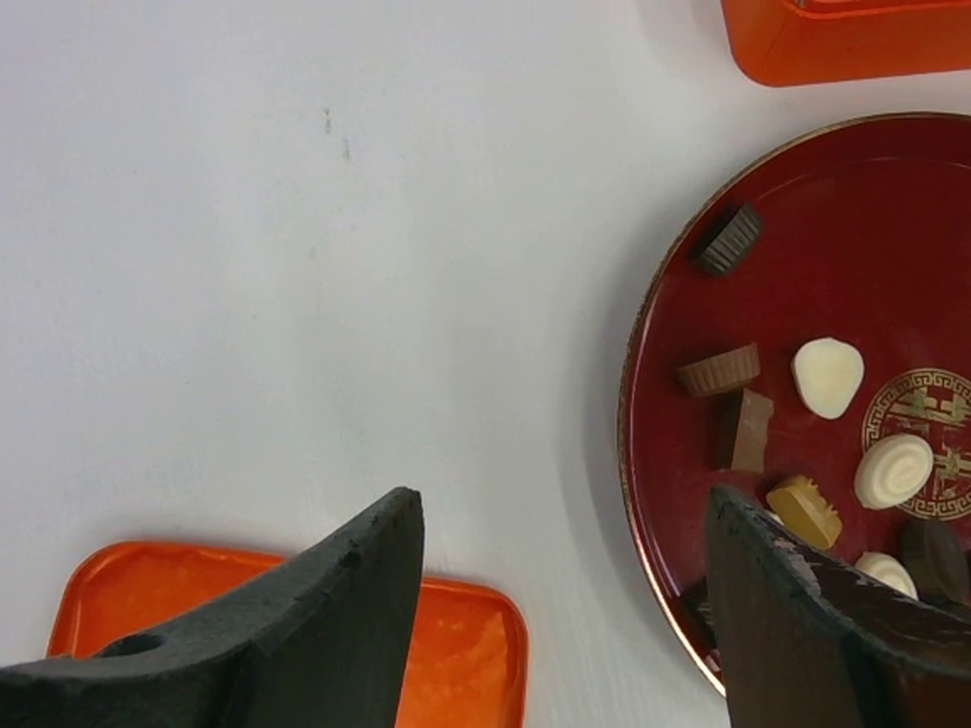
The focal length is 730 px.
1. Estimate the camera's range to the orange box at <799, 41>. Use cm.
Relative to the camera, the orange box at <799, 41> sits at a depth of 32.6 centimetres.
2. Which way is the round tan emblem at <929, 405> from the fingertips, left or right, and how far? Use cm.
With respect to the gripper tips, the lateral displacement of the round tan emblem at <929, 405> is 16.9 centimetres to the right.
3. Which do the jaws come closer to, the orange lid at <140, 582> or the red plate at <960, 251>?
Looking at the orange lid at <140, 582> and the red plate at <960, 251>, the one closer to the robot's fingers is the orange lid.
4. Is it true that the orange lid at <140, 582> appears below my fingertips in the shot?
Yes.
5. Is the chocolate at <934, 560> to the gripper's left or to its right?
With the gripper as reference, the chocolate at <934, 560> sits to the right.
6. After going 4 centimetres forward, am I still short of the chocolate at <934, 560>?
Yes.
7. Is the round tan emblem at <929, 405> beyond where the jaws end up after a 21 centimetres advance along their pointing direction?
No.
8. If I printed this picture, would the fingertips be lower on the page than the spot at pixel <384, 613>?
No.
